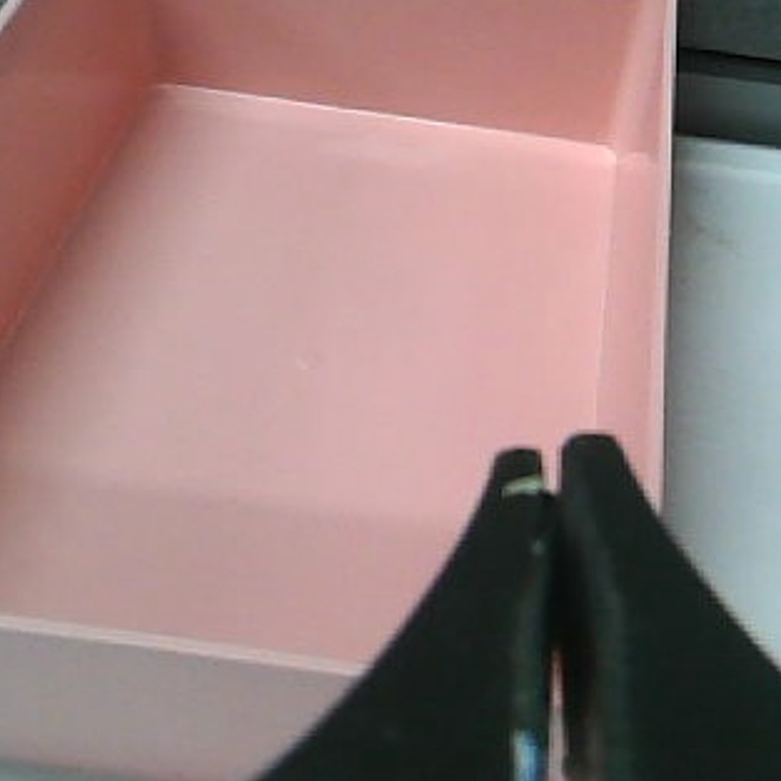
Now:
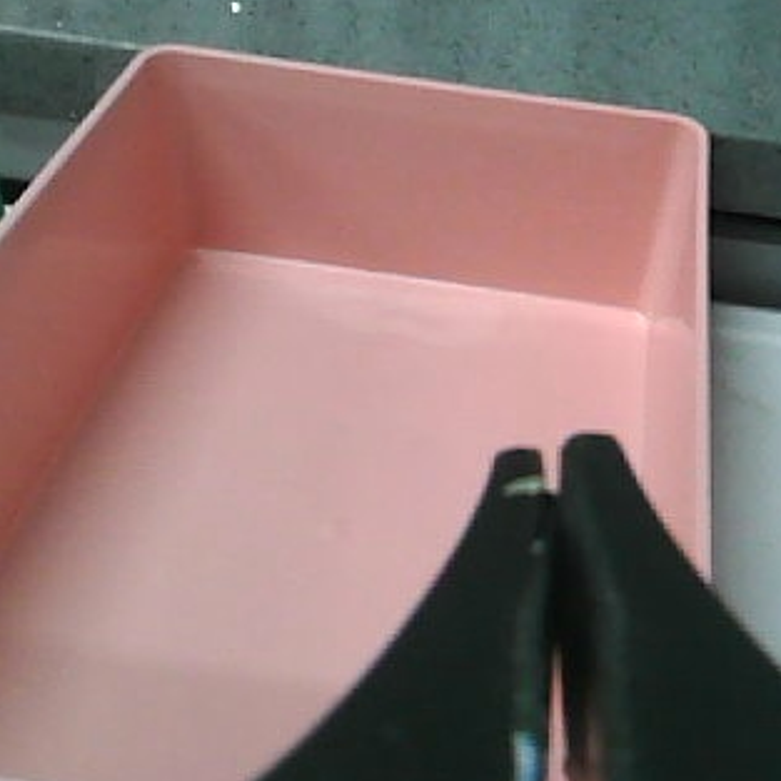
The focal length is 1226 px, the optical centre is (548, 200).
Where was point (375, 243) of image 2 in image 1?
[342, 81]
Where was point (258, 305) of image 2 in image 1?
[225, 140]
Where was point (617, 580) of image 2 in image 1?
on the gripper
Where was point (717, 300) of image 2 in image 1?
[680, 134]
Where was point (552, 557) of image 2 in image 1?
on the gripper
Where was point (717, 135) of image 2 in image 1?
out of view
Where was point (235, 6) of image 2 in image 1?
out of view
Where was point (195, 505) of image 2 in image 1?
[171, 341]
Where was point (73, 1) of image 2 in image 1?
out of view
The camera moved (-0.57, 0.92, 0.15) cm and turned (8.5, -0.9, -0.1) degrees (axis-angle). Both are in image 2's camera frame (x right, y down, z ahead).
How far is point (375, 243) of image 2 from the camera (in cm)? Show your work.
In image 1: (342, 81)
Lens distortion: small
Corrected for the turn = (342, 81) rotated by (-8.5, 0.9, 0.1) degrees = (362, 263)
Shift in y = 263 - 243 = 20 px
Pixels from centre = 263 - 200 = 63 px
Depth = (focal length × move down - pixels from centre × move ahead) / shift = (1226 × 0.92 - 63 × 0.15) / 20 = (1127.92 - 9.45) / 20 = 1118.47 / 20 = 55.9 cm
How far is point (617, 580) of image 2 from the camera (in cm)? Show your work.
In image 1: it moves with the camera, so can't triangulate
Depth ≈ 8.7 cm
